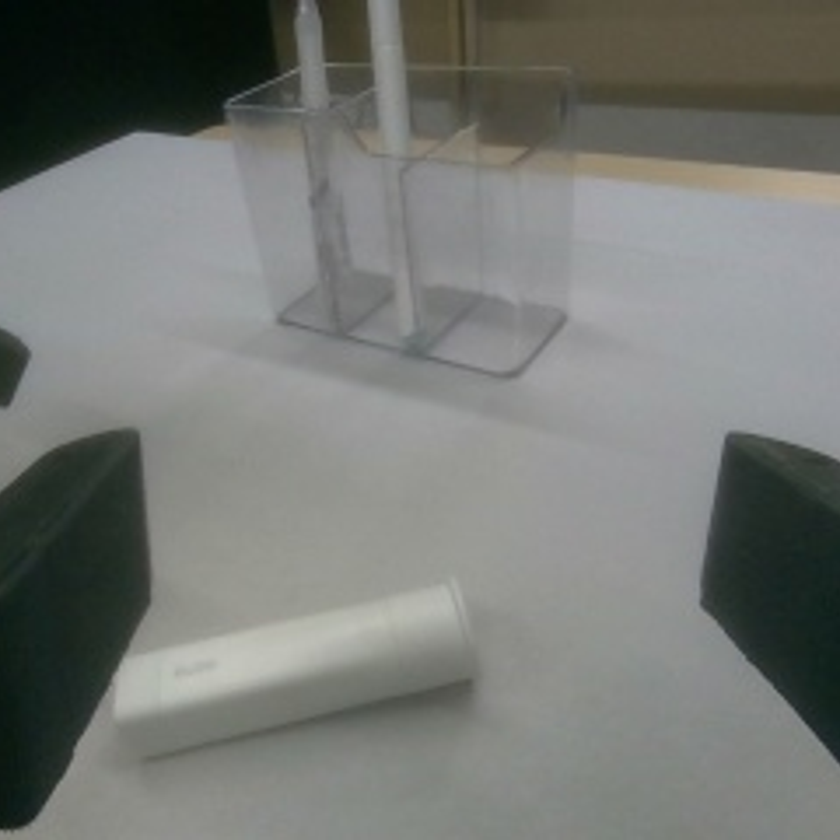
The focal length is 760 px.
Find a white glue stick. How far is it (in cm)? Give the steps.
Pixel: (260, 677)
Edge pixels: (112, 714), (466, 628)
Size in pixels = √((466 − 112)² + (714 − 628)²) = 364 px
Physical size ≈ 8.7 cm
Depth = focal length × physical size / size in pixels = 760 × 8.7 / 364 = 18.2 cm
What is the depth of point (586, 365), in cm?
30.3
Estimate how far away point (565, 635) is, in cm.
20.5
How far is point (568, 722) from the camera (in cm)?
18.5
